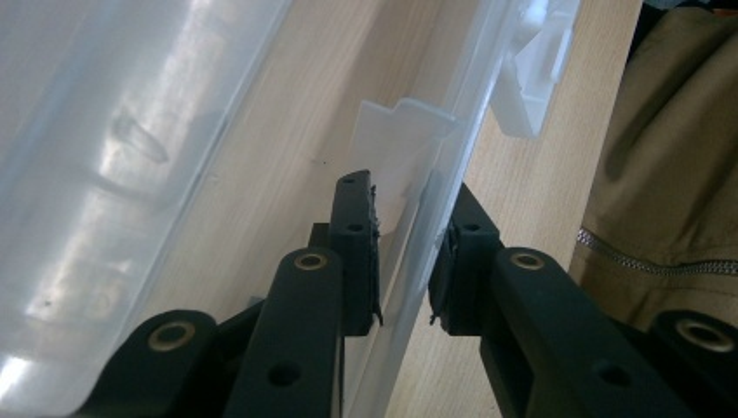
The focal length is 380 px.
The spot at (x=517, y=32) vs the spot at (x=545, y=140), which is nearer the lens?
spot at (x=517, y=32)
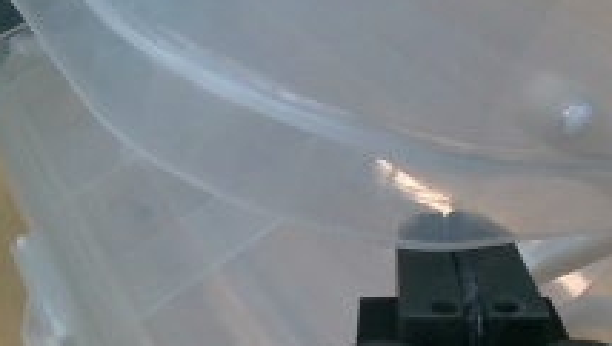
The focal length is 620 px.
The spot at (x=427, y=344) vs the spot at (x=470, y=193), which is nearer the lens?
spot at (x=427, y=344)
